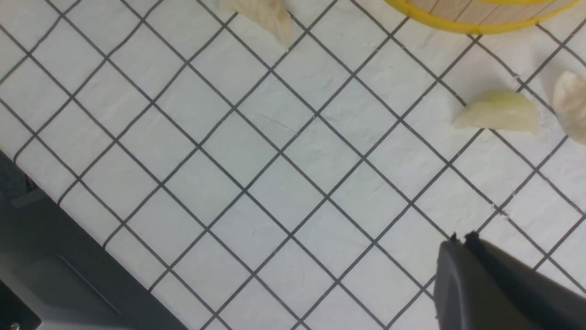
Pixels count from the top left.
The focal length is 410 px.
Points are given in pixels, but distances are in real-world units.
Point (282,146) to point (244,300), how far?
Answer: around 4.7 inches
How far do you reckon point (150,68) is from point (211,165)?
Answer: around 3.5 inches
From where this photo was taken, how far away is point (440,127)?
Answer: around 12.2 inches
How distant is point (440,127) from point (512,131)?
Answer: around 2.1 inches
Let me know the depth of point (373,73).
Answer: around 12.3 inches
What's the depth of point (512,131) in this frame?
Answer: around 12.1 inches
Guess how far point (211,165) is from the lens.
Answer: around 12.4 inches
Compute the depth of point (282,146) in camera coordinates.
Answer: around 12.3 inches
